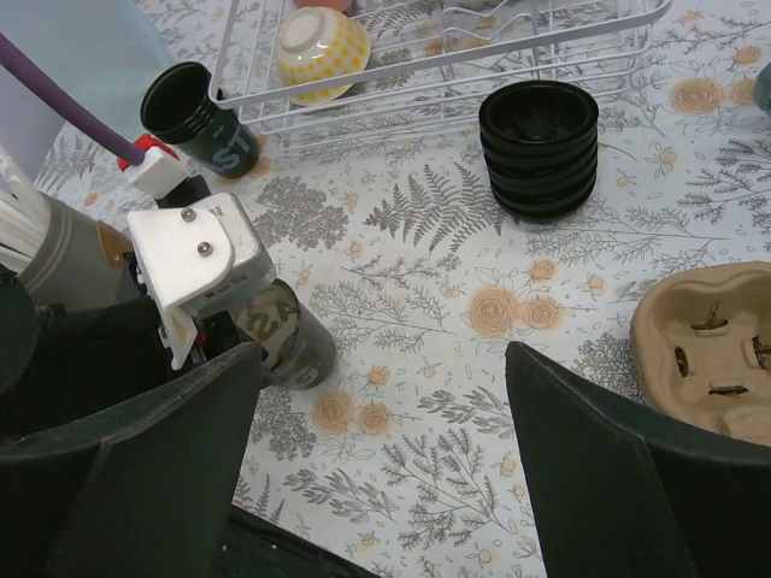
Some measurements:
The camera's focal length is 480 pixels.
From the camera's view, is it false that the black cup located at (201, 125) is to the right of the gripper?
Answer: yes
Splitting the photo into two halves along a vertical line through the gripper, is the black cup missing from the right or left part?
Answer: right
